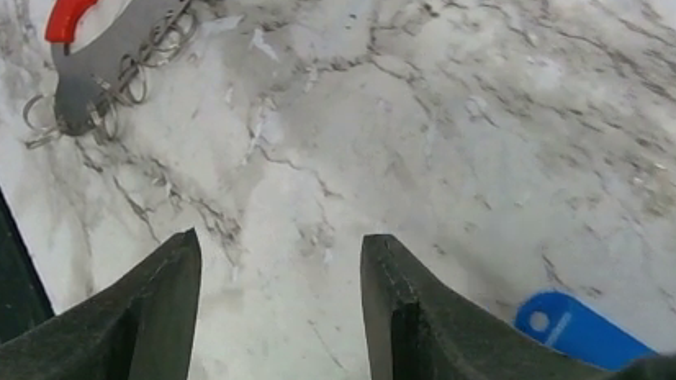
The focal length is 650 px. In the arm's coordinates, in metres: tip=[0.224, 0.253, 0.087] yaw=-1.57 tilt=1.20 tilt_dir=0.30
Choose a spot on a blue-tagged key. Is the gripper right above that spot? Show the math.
Blue-tagged key: pixel (555, 318)
Spot straight below the gripper: (421, 262)
Offset right in the image: about 0.041 m
Offset up in the image: about -0.017 m
Image right, in the arm's axes = (cos(yaw), sin(yaw)) = (cos(-1.57), sin(-1.57)) = (0.001, -1.000)
Image up, in the arm's axes = (-sin(yaw), cos(yaw)) = (1.000, 0.001)
Move = offset right * image right + offset up * image up = 0.041 * (0.001, -1.000) + (-0.017) * (1.000, 0.001) = (-0.017, -0.041) m
Goal = tip + move = (0.224, 0.253) + (-0.017, -0.041) = (0.207, 0.212) m
Length of the move = sqrt((-0.017)^2 + (-0.041)^2) = 0.044 m
Lined up (within 0.02 m)? 0.044 >= 0.02, so no
